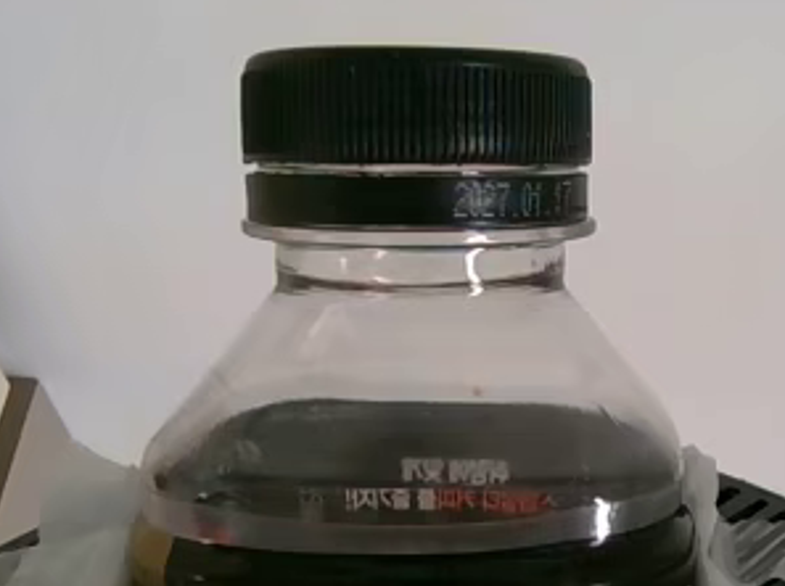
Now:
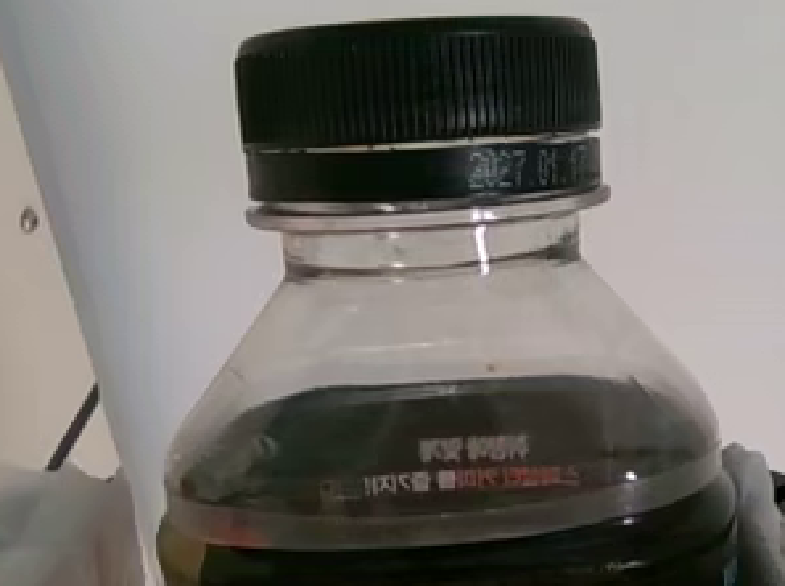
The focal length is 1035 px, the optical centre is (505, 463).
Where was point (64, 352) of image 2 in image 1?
out of view
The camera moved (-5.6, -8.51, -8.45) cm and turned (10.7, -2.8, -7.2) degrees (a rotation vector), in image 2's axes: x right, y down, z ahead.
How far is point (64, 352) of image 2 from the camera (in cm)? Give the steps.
Same point in image 1: out of view, so can't triangulate
Depth ≈ 69.1 cm
